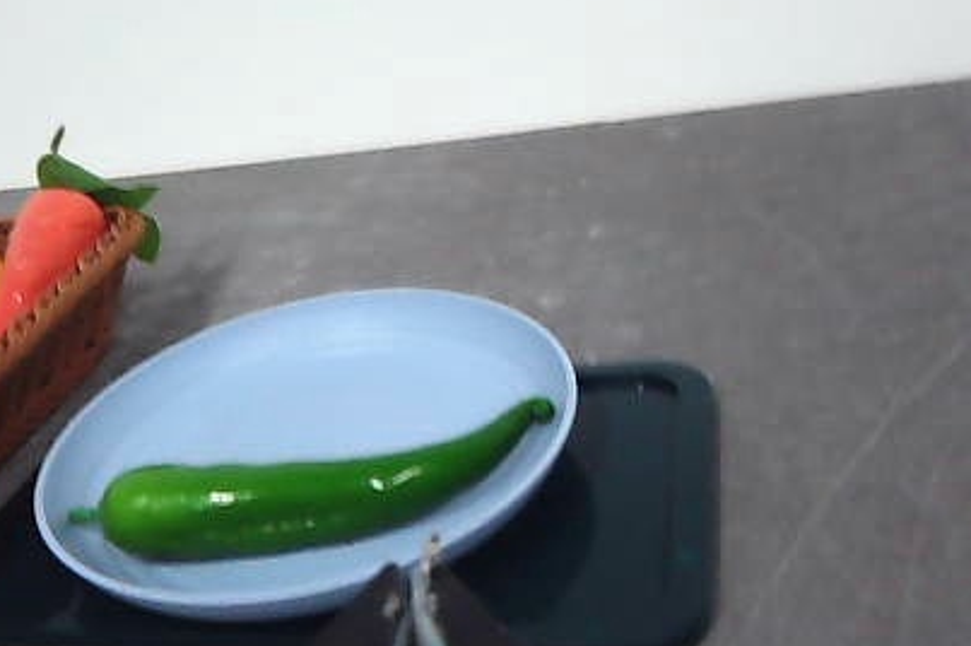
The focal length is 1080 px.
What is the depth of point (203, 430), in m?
0.442
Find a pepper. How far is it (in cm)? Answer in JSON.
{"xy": [234, 507], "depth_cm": 35.8}
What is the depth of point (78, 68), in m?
0.776
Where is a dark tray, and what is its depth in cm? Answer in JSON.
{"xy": [598, 577], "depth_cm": 33.4}
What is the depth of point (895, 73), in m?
0.673
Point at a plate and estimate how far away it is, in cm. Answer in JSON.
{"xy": [369, 372], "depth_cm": 46.2}
